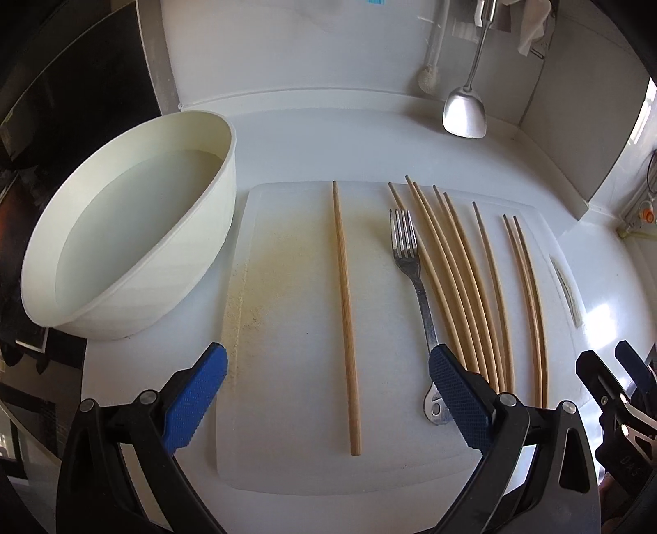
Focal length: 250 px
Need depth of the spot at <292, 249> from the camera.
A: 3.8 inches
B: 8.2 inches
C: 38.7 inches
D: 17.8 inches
B
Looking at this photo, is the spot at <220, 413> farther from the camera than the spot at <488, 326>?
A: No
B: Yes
A
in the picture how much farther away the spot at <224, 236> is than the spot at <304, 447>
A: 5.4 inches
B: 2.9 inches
B
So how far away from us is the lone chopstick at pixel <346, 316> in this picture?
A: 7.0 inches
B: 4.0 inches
A
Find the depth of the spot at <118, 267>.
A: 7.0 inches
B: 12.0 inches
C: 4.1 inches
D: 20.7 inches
A
